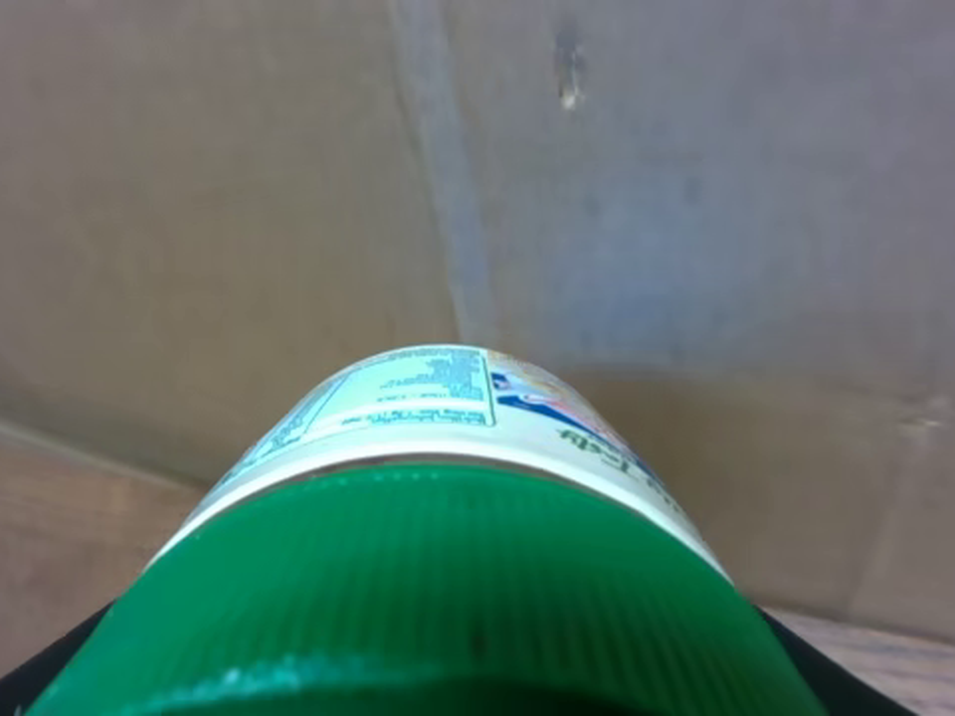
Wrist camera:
Tell me the sideways offset of the green ribbed lid located at column 448, row 577 relative to the end effector.
About 1 mm right.

In the wrist camera, up or down from the end effector centerline, how far is the green ribbed lid located at column 448, row 577?
Move 30 mm up.

